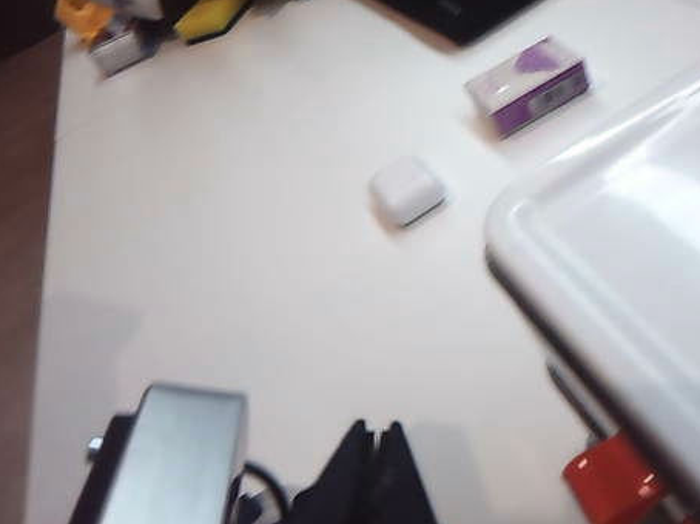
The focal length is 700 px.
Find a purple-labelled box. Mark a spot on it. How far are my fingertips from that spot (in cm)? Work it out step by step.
Where the fingertips would meet: pixel (379, 451), depth ~ 9.6 cm
Purple-labelled box: pixel (545, 76), depth ~ 47.0 cm
Forward = object depth - fingertip depth = 47.0 - 9.6 = 37.4 cm
Right of the fingertips ~ 7.6 cm
Down from the fingertips ~ -10.6 cm
Total distance = sqrt(forward**2 + right**2 + down**2) = sqrt(37.4**2 + 7.6**2 + (-10.6)**2) = 39.6 cm
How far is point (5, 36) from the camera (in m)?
3.66
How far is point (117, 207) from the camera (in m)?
0.64
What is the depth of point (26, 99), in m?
3.34
